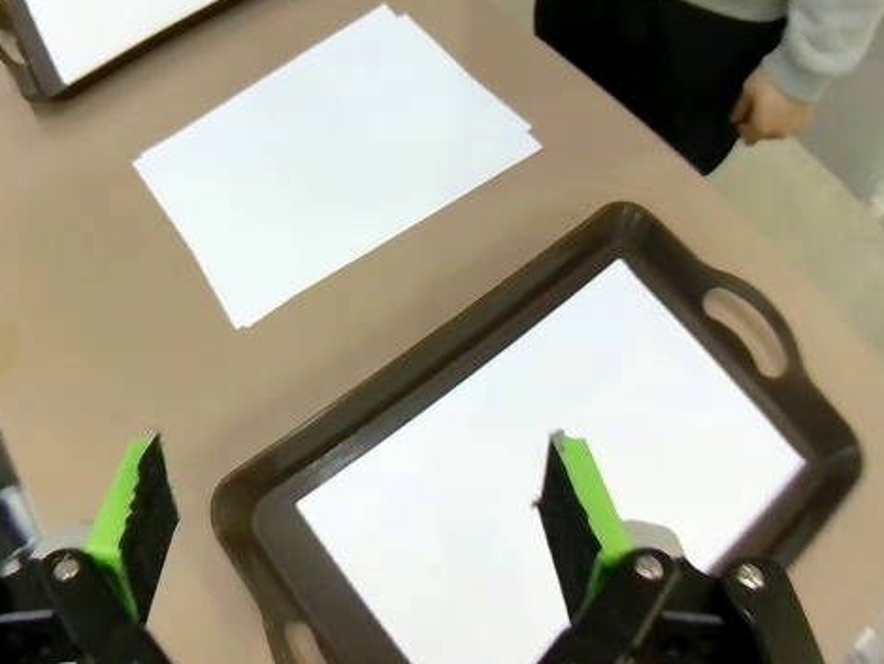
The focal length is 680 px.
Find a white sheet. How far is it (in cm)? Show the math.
Pixel: (370, 132)
Edge pixels: (188, 242), (466, 73)
Size in the image = sqrt((466 - 188)**2 + (242 - 73)**2) = 325 px
Actual size ~ 29.3 cm
Depth = focal length * actual size / size in the image = 680 * 29.3 / 325 = 61.3 cm
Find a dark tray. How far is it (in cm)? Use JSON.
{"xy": [298, 585], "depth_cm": 40.8}
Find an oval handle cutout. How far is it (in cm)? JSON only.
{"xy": [724, 306], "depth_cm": 45.7}
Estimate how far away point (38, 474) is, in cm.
47.0
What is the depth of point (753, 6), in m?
0.59
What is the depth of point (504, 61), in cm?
61.2
